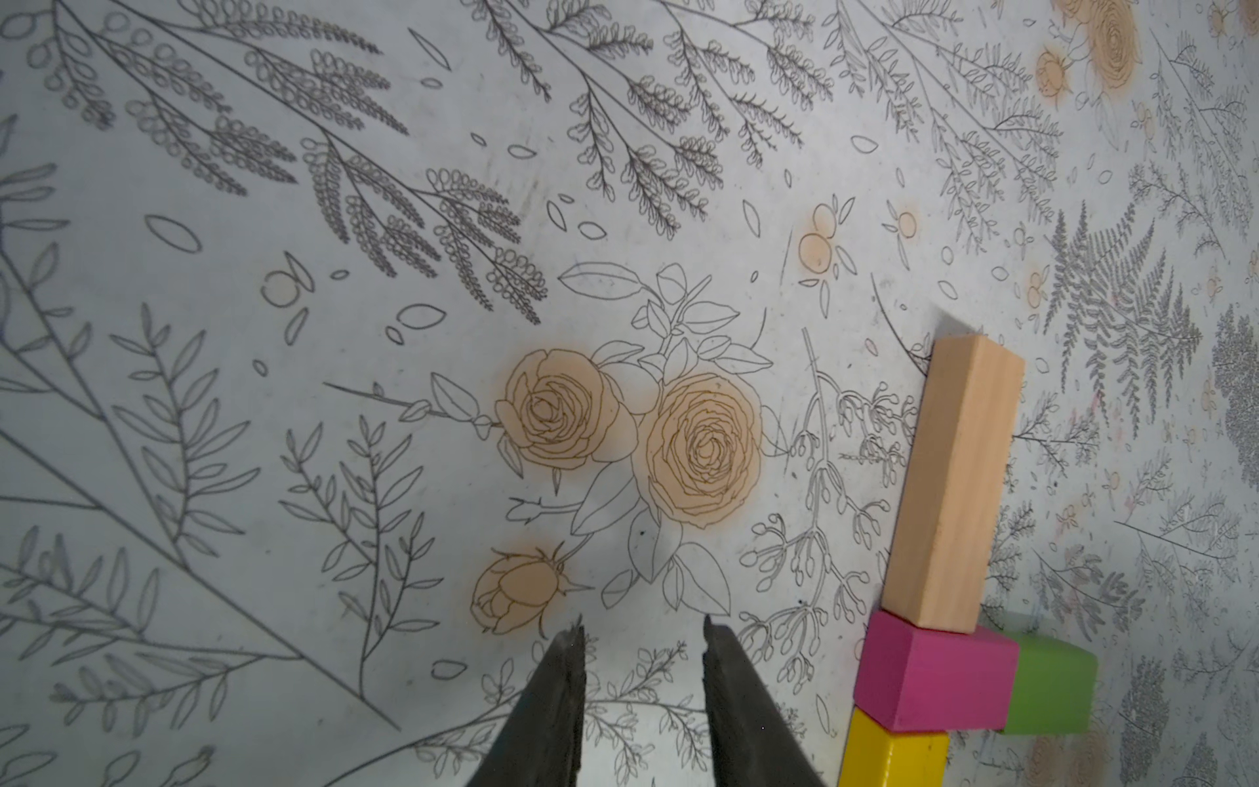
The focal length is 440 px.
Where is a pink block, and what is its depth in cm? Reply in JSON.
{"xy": [933, 679], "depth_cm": 13.6}
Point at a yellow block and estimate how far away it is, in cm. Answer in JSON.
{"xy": [885, 758], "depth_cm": 13.3}
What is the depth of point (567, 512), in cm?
10.3
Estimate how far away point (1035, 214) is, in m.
0.175
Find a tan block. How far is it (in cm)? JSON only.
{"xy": [955, 477], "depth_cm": 13.8}
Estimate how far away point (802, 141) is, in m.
0.127
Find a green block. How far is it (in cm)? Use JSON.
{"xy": [1051, 700], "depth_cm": 16.7}
